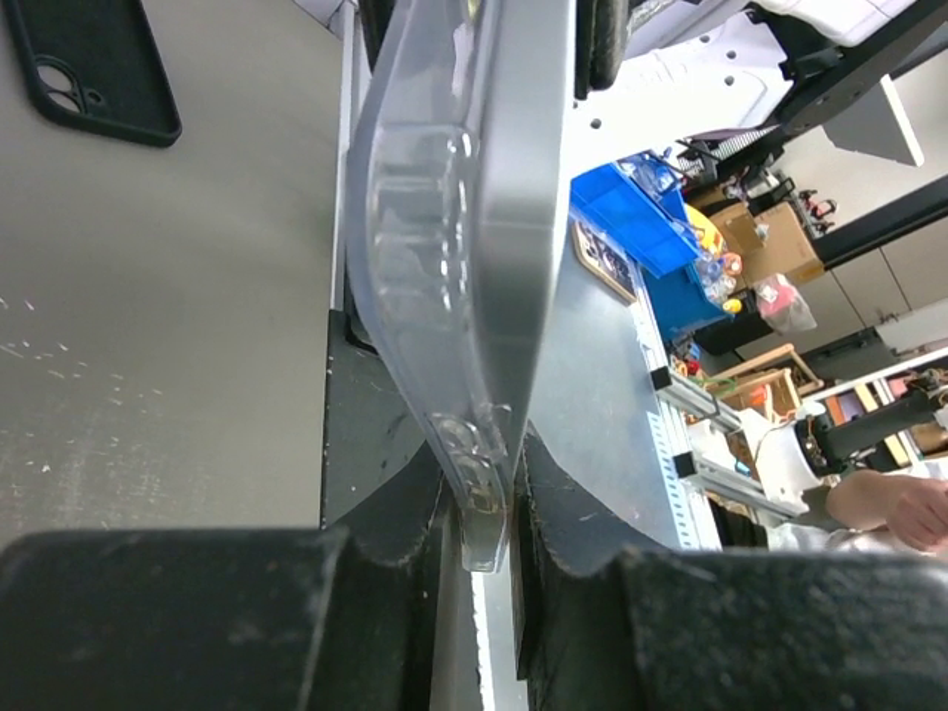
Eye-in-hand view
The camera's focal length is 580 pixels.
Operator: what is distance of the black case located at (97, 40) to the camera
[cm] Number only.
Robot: 34.1
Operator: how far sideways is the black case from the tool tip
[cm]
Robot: 23.3 to the left
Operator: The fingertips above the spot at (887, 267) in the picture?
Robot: no
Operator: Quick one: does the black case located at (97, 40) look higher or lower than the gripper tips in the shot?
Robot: higher
